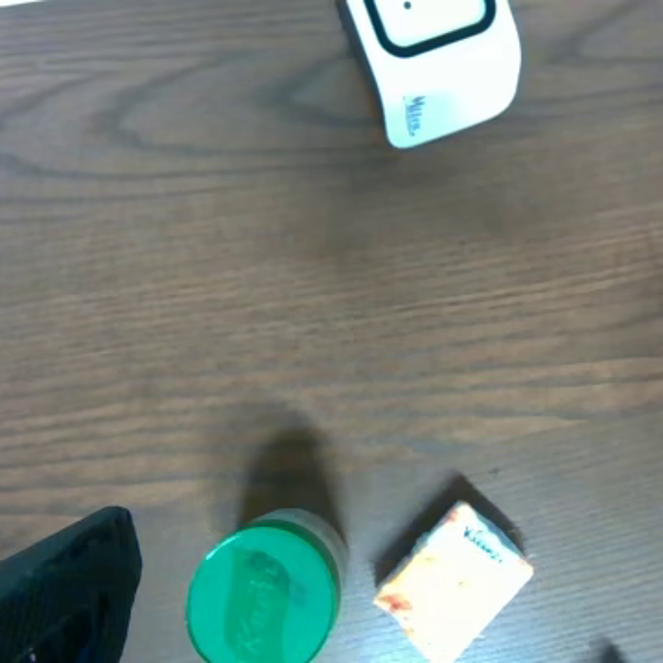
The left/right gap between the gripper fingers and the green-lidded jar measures 2.5 inches left.
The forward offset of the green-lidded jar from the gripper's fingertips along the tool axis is 4.5 inches.
